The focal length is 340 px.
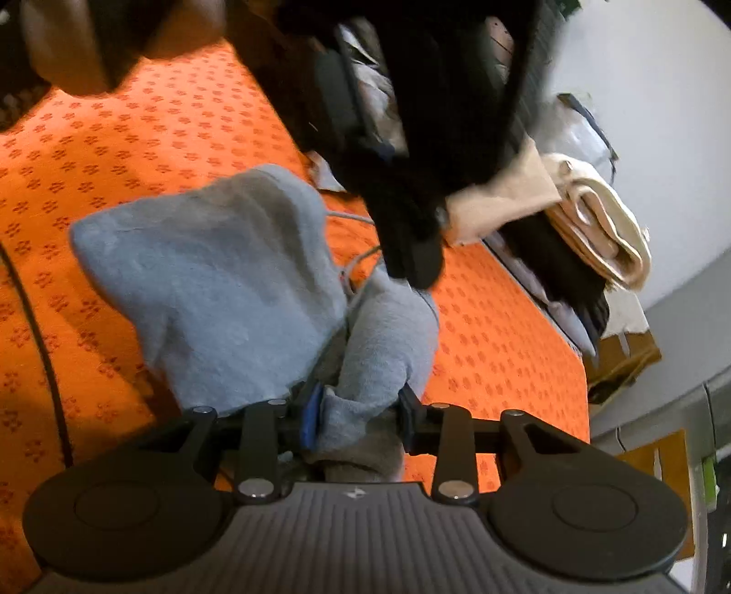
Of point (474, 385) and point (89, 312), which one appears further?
point (474, 385)

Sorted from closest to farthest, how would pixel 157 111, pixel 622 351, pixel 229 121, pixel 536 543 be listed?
pixel 536 543 → pixel 157 111 → pixel 229 121 → pixel 622 351

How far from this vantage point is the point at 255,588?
33mm

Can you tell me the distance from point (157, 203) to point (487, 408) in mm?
279

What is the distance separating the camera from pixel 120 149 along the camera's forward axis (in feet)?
0.567

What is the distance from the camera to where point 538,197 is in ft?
1.079

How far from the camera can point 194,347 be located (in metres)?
0.114

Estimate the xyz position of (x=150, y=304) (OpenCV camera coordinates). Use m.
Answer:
(-0.077, -0.002, 0.107)

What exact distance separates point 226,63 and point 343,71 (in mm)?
350

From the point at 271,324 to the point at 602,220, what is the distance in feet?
1.417

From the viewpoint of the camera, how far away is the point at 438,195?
8.8 centimetres

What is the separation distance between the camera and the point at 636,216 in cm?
88.7

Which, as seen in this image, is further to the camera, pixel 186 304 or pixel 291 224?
pixel 291 224

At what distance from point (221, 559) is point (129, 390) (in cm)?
11.9

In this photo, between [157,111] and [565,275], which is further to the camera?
[565,275]

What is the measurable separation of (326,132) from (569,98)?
84.2 centimetres

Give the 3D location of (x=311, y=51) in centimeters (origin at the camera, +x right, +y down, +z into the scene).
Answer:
(-1.4, -7.6, 7.8)

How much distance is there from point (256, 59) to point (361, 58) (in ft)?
0.793

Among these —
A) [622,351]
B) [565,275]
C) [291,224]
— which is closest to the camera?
[291,224]

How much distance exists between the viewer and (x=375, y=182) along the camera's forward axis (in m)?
0.097

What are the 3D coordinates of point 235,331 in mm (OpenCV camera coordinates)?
(-49, 9, 126)

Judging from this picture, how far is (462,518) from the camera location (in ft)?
0.159

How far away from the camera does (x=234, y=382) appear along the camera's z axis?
0.388 feet
